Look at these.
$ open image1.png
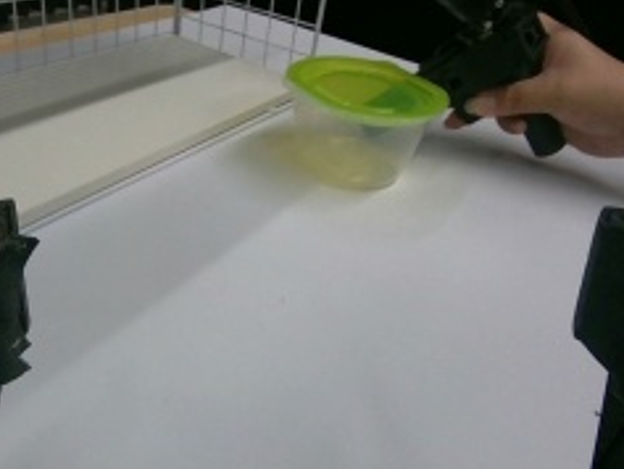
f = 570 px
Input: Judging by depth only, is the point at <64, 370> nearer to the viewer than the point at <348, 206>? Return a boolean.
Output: true
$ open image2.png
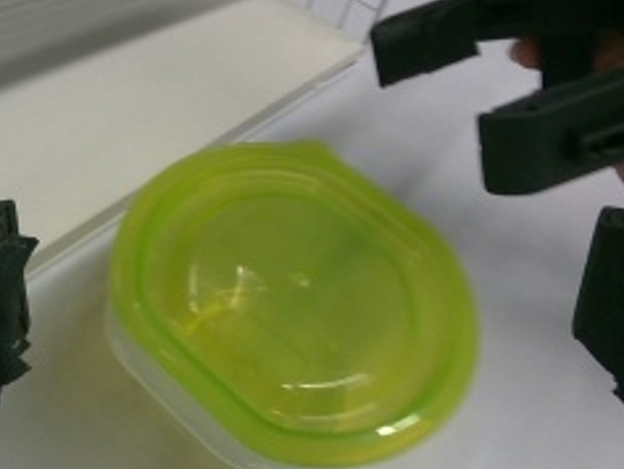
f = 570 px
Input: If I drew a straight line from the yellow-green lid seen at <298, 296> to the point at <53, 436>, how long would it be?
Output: 8.6 cm
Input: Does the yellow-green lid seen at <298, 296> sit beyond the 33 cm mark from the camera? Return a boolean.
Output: false
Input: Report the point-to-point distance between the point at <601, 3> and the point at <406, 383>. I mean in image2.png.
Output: 14.7 cm
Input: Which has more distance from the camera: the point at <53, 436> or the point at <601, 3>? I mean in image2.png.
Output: the point at <601, 3>
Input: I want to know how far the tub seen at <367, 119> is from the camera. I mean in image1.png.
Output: 35.3 cm
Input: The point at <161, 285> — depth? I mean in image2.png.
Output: 15.3 cm
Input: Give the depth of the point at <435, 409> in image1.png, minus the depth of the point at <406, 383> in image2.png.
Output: 9.0 cm
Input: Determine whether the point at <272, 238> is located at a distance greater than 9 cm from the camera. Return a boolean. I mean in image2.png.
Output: true
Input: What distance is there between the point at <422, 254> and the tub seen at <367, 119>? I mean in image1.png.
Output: 8.7 cm
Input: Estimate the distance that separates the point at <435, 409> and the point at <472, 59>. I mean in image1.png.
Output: 25.4 cm
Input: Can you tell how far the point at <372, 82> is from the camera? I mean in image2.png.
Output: 37.2 cm
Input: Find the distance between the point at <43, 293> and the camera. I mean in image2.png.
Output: 19.7 cm
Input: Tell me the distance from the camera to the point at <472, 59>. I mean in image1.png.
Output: 40.2 cm
